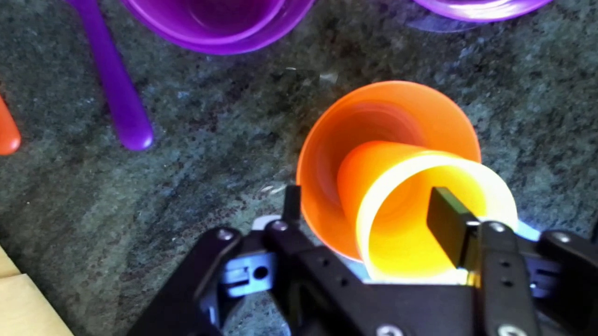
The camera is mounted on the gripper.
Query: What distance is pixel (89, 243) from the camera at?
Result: ~10 in
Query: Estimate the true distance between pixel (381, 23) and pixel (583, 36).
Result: ~6 in
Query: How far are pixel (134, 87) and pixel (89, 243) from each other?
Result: ~5 in
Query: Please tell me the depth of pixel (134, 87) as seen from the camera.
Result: ~9 in
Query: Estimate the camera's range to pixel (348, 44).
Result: ~9 in
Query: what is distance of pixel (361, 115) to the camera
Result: ~10 in
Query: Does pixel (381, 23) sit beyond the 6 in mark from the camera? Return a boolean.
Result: true
